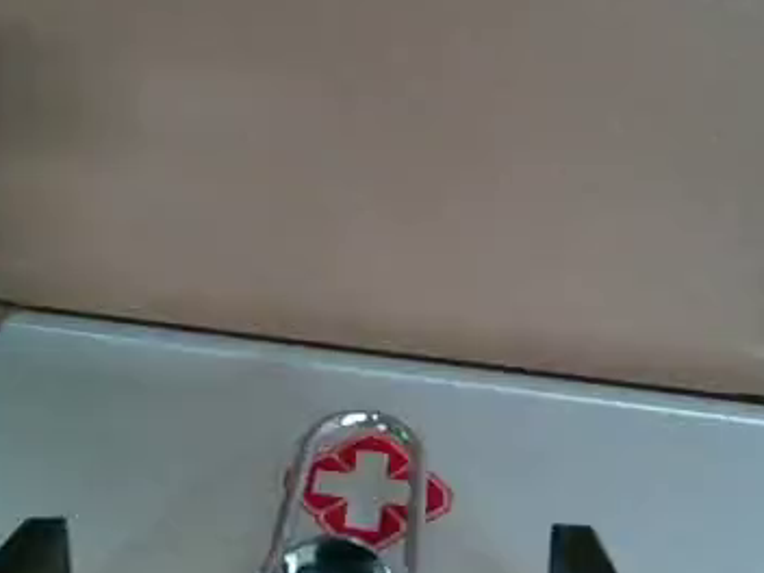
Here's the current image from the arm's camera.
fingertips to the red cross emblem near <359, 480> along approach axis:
1.9 centimetres.
